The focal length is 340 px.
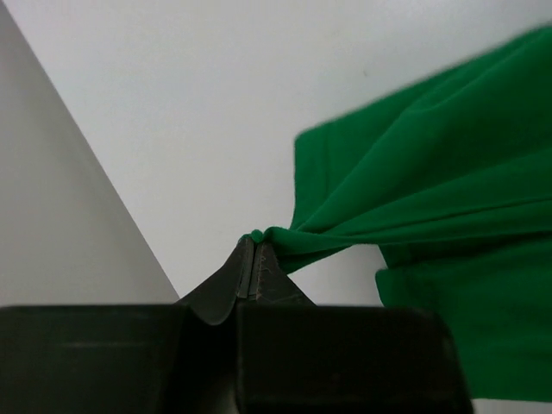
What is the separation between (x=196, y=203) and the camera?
1.010ft

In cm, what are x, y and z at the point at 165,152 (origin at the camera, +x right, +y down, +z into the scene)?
(-9.3, -5.2, 30.3)

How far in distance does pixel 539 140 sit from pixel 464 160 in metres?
0.031

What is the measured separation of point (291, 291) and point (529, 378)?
0.205 metres

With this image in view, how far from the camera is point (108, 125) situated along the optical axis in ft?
1.105

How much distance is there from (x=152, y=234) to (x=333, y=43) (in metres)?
0.276

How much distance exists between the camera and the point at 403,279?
0.218 metres

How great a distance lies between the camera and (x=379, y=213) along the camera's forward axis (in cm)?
19.2

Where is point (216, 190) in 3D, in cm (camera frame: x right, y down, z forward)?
(-4.4, -1.7, 28.5)

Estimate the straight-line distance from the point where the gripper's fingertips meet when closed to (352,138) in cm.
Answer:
9.6

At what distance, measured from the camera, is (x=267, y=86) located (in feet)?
0.717

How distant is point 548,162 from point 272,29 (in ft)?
0.529

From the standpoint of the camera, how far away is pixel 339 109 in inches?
7.80

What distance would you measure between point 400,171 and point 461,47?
0.062 meters

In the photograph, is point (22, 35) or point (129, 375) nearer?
point (129, 375)

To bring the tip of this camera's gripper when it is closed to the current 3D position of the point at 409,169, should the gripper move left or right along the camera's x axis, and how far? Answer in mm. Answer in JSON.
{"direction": "right", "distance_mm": 79}

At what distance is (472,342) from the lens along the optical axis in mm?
221

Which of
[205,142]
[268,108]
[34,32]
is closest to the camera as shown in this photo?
[268,108]

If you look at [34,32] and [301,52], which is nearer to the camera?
[301,52]

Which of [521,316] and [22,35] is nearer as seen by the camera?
[521,316]

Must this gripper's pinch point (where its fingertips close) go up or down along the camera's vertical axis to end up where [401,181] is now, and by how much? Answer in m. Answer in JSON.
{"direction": "up", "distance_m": 0.032}

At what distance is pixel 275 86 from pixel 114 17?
16.0cm

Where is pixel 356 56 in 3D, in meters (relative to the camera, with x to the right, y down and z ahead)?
(0.047, -0.083, 0.181)

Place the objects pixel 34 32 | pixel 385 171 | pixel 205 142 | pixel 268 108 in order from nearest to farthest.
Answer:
pixel 385 171
pixel 268 108
pixel 205 142
pixel 34 32

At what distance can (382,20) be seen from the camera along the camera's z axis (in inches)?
6.59

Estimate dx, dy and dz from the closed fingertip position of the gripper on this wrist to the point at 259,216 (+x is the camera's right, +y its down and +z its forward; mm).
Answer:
(-3, -11, 121)

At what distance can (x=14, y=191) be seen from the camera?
1.186 feet
